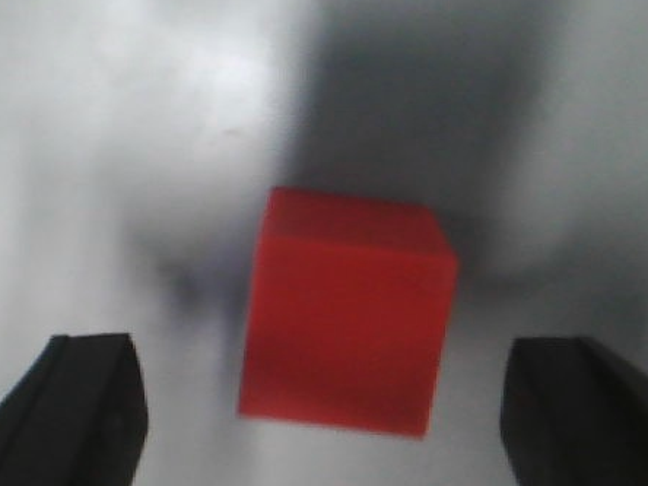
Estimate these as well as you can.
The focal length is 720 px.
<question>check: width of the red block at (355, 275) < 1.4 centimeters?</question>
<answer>no</answer>
